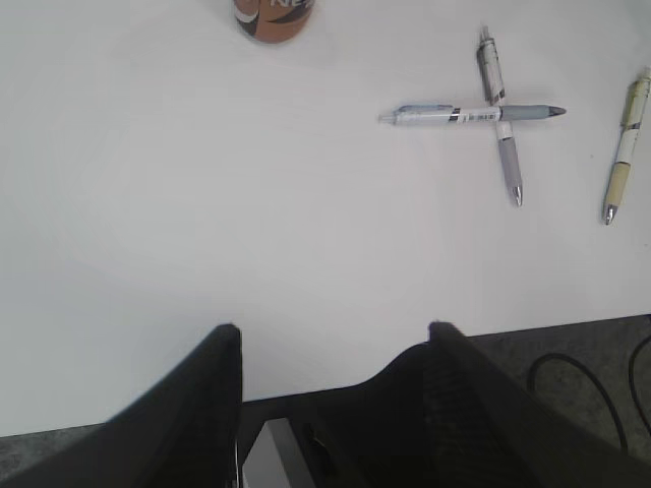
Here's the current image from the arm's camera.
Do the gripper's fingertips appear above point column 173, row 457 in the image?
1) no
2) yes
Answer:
2)
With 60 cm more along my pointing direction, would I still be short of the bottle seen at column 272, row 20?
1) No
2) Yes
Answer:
1)
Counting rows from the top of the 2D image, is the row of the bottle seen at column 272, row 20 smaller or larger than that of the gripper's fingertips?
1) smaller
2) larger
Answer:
1)
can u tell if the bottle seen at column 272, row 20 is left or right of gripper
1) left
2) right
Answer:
1)
